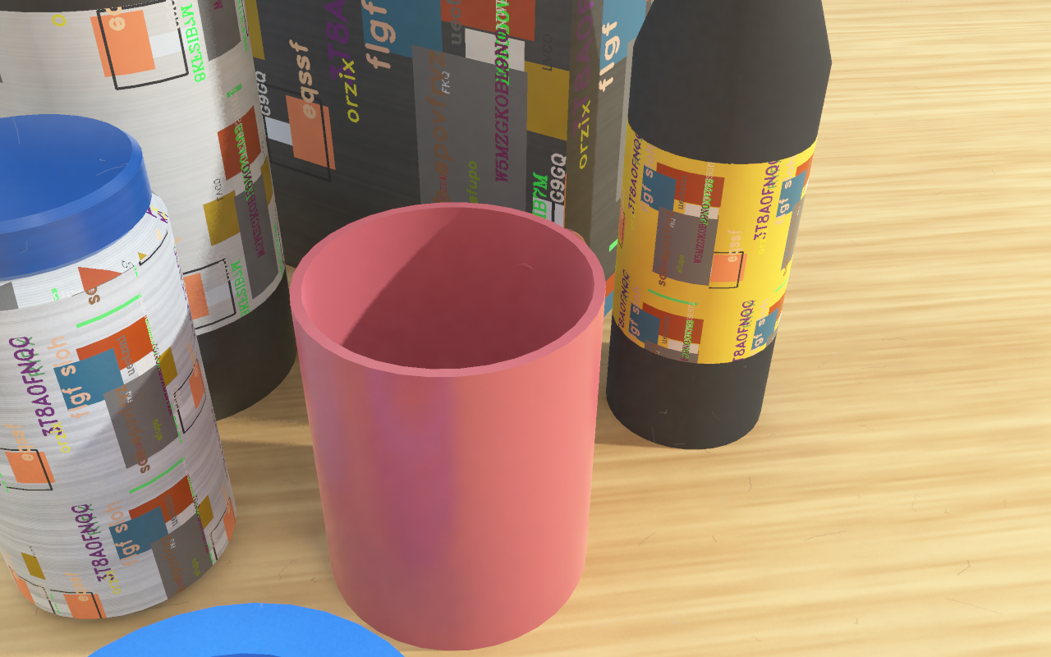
Measured from the camera, the closer of the mug near (452, 449) and the spot at (293, 265) is the mug near (452, 449).
The z-distance from the camera to the spot at (512, 386) is 23.3 cm.
Comparing how far the spot at (977, 645) and the spot at (350, 2) are from the camera, the farther is the spot at (350, 2).
